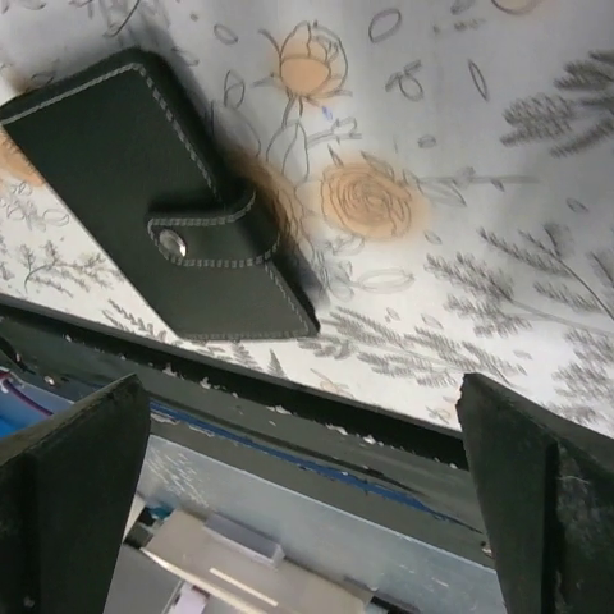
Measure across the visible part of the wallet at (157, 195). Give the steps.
Actual span ≈ 10.3 cm
Endpoints: (71, 76), (261, 338)
Apparent span = sqrt((261 - 71)^2 + (338 - 76)^2) = 324 px
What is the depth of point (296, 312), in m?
0.184
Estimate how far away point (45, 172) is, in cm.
17.8
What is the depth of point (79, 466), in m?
0.102
